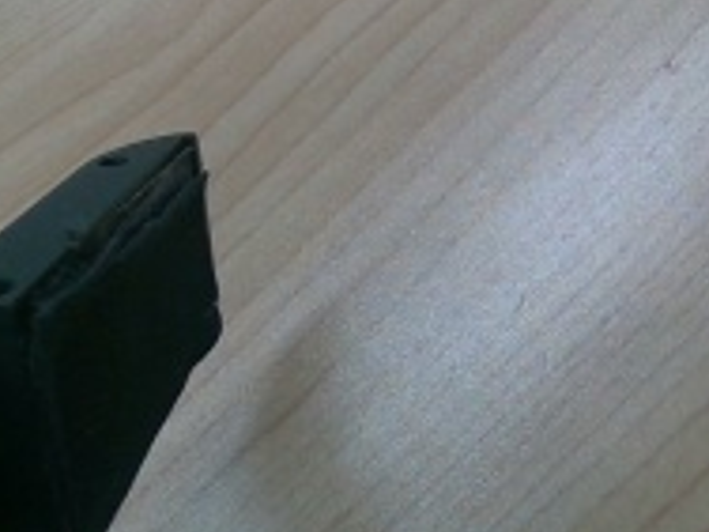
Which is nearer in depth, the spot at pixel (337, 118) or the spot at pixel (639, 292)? spot at pixel (639, 292)
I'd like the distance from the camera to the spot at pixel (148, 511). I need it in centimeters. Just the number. 12.1
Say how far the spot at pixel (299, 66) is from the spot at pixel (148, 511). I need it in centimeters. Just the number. 7.5
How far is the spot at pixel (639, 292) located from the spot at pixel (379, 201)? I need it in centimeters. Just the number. 4.3
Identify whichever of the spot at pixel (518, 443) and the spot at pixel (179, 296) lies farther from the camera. spot at pixel (518, 443)
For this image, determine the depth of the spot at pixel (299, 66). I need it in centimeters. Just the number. 14.6
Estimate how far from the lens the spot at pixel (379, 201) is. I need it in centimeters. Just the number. 13.2
